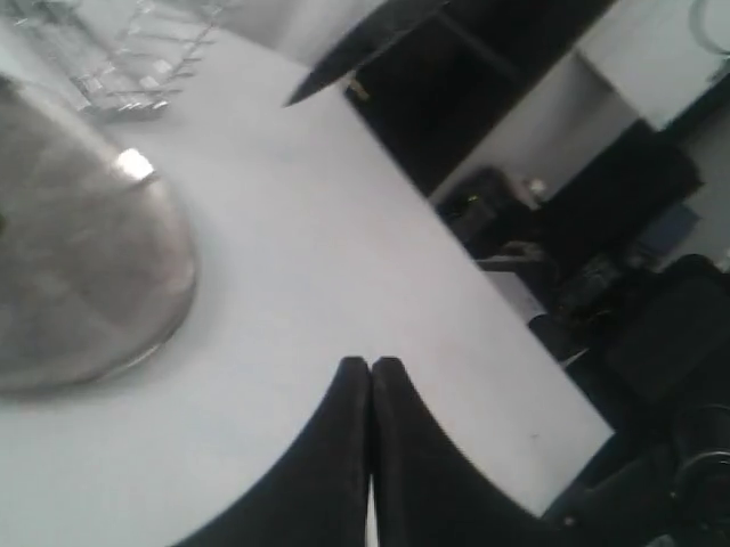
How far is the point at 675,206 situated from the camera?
257.0 centimetres

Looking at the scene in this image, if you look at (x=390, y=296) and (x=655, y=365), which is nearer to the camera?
(x=390, y=296)

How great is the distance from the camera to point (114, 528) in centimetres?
25.3

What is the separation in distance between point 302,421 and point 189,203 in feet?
0.70

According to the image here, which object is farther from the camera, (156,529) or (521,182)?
(521,182)

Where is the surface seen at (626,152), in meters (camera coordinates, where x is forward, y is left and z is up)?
(2.788, -1.294, 0.473)

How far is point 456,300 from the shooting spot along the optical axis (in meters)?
0.71

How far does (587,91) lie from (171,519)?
112.12 inches

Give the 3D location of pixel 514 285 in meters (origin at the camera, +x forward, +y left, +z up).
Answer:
(2.689, -0.723, -0.179)

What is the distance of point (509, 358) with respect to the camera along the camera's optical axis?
0.68m

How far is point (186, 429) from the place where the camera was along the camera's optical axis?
0.32m

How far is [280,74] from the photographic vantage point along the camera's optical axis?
926 millimetres

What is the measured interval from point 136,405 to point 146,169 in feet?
0.70

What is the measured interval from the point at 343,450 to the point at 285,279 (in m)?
0.42

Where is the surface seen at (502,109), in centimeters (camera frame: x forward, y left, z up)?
(257.2, -63.3, 63.1)

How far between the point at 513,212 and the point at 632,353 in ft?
6.18

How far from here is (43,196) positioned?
372 millimetres

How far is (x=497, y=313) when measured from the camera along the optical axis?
77.3 cm

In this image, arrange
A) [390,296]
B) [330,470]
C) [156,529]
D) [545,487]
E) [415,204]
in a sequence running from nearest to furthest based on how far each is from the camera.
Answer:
1. [330,470]
2. [156,529]
3. [545,487]
4. [390,296]
5. [415,204]

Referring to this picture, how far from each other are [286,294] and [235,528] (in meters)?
0.42

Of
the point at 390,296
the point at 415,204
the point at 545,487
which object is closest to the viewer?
the point at 545,487

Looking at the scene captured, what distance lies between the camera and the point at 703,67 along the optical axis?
2.32 meters

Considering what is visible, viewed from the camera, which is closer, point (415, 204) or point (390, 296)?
point (390, 296)
